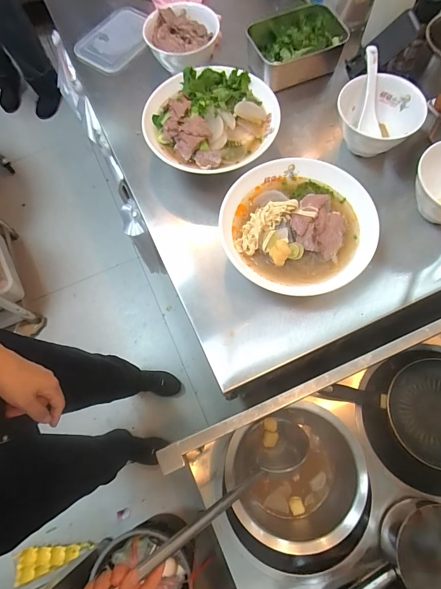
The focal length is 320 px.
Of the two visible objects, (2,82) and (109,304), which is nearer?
(109,304)

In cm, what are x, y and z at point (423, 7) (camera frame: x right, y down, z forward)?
(38.6, -54.0, 66.7)

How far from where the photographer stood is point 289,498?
0.64m

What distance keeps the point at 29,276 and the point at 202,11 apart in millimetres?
1215

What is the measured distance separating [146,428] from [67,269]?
31.55 inches

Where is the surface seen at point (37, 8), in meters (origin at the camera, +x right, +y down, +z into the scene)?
(-1.034, -1.596, 1.983)

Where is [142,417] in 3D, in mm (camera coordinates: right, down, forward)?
(-303, 481, 1191)

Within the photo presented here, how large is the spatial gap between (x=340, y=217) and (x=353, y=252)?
0.212 ft

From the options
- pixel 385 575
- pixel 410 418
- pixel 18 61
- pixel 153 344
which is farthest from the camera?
pixel 18 61

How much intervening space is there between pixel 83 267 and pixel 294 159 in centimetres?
119.5

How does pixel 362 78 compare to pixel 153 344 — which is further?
pixel 153 344

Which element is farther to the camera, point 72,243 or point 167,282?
point 72,243

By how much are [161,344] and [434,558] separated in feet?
3.43

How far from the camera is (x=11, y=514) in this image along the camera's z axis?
19.48 inches

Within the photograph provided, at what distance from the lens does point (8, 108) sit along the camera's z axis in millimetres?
1882

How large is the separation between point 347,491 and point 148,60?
3.204 ft

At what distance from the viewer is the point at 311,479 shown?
657 mm

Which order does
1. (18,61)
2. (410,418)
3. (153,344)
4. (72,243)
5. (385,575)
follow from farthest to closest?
(18,61) > (72,243) > (153,344) > (410,418) > (385,575)

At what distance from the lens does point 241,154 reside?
1.865 feet

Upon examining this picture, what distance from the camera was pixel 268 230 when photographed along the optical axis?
48.8 centimetres

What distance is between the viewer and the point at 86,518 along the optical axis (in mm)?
1042

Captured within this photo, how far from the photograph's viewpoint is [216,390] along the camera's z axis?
1.19 metres

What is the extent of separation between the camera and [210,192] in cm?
59.4
